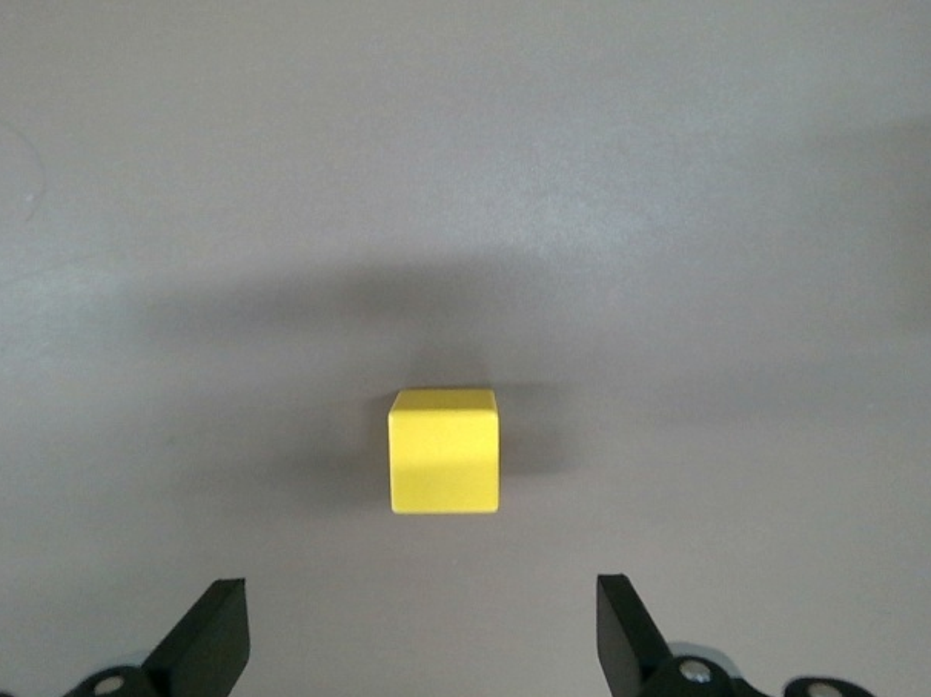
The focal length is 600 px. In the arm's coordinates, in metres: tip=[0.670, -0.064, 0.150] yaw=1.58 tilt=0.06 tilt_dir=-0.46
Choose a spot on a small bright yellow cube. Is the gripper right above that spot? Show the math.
Small bright yellow cube: pixel (443, 429)
Spot straight below the gripper: (442, 459)
Offset right in the image ≈ 0.001 m
Offset up in the image ≈ 0.014 m
Image right, in the arm's axes = (cos(yaw), sin(yaw)) = (cos(1.58), sin(1.58)) = (-0.009, 1.000)
Image up, in the arm's axes = (-sin(yaw), cos(yaw)) = (-1.000, -0.009)
Move = offset right × image right + offset up × image up = 0.001 × (-0.009, 1.000) + 0.014 × (-1.000, -0.009) = (-0.014, 0.001) m
Target = tip + move = (0.670, -0.064) + (-0.014, 0.001) = (0.656, -0.063) m
Length of the move = √((-0.014)² + 0.001²) = 0.014 m
Lined up (within 0.02 m)? 0.014 < 0.02, so yes
